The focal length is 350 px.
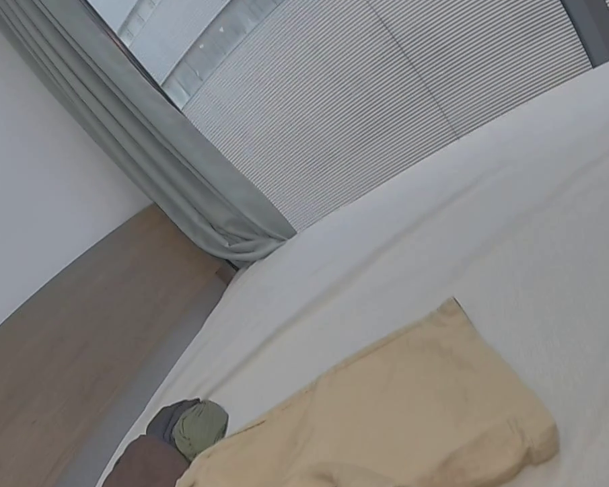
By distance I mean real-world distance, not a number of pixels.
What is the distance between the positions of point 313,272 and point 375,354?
17.44 inches

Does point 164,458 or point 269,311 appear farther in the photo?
point 269,311

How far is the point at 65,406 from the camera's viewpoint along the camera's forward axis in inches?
32.42

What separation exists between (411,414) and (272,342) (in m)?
0.418

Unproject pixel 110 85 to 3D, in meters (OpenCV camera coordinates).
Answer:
(-0.738, -0.614, 1.228)

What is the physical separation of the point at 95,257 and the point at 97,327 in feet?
0.830

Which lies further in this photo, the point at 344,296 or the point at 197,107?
the point at 197,107

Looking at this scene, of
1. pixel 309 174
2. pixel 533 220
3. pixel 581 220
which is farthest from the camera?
pixel 309 174

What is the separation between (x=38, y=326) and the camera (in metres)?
0.897

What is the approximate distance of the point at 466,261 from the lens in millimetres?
445

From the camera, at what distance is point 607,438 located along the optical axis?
0.503ft

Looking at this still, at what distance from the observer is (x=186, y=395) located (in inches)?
29.80

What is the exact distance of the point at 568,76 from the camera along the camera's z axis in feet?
3.032

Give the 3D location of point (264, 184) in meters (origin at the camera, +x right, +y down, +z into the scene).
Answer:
(-0.160, -0.237, 1.424)

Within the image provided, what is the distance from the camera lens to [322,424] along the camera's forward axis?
14.01 inches

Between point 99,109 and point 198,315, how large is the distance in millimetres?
891

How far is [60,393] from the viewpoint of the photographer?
0.835 meters

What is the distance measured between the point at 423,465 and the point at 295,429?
0.650 ft

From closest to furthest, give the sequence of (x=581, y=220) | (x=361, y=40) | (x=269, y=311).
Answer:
(x=581, y=220), (x=269, y=311), (x=361, y=40)

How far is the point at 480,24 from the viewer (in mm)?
961

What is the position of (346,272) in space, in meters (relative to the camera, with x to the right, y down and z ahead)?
(0.084, 0.057, 0.701)

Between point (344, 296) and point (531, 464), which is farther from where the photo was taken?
point (344, 296)

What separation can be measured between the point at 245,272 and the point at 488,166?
1.004 metres
